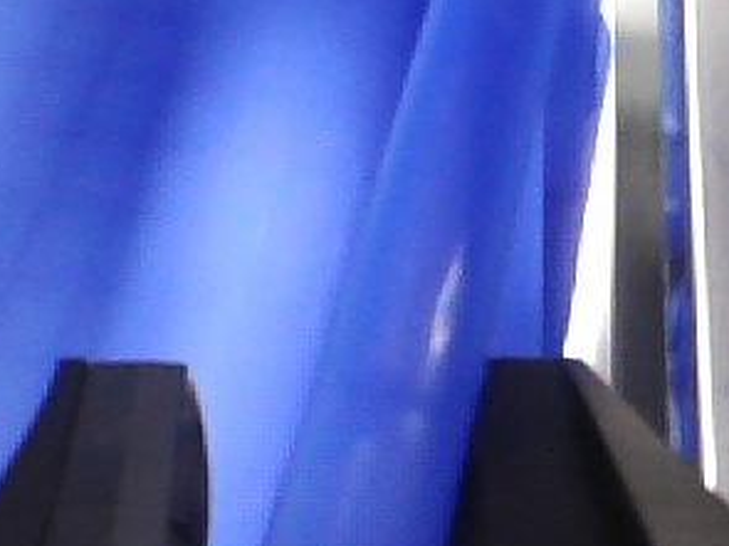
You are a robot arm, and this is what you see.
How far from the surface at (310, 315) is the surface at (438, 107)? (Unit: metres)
0.18 m

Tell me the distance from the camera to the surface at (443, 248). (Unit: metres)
0.13 m

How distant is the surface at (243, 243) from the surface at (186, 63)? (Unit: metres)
0.06 m

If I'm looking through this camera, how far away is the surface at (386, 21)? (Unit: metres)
0.35 m

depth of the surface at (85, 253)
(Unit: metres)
0.32 m

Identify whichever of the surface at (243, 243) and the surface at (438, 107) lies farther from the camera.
the surface at (243, 243)

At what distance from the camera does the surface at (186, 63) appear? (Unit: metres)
0.35 m

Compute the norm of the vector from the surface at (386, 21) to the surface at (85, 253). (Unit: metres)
0.11 m

